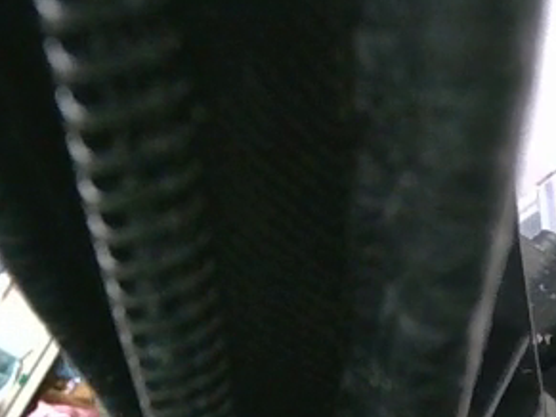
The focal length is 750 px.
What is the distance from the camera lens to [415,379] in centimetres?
6.3

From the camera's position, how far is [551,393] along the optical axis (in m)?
0.475

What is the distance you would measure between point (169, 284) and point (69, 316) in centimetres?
1.2

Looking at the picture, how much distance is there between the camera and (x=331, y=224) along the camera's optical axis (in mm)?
68

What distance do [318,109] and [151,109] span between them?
0.013m

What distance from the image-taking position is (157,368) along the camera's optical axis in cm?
6.7

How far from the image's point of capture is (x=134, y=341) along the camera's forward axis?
67 millimetres

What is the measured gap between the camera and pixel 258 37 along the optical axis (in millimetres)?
60

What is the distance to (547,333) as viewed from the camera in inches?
17.06

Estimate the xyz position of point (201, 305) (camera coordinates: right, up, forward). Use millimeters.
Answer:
(-6, -8, 66)

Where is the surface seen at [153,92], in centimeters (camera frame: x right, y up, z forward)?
(-0.9, 0.8, 5.7)

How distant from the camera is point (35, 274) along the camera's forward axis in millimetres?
69

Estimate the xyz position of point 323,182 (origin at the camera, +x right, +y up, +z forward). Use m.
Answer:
(0.004, 0.002, 0.065)

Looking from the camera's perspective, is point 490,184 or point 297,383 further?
point 297,383

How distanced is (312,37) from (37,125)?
2.4 cm

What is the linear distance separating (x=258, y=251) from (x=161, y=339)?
0.012m

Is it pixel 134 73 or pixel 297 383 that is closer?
pixel 134 73

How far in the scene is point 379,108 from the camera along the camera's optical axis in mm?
57

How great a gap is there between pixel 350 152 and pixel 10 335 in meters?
2.265
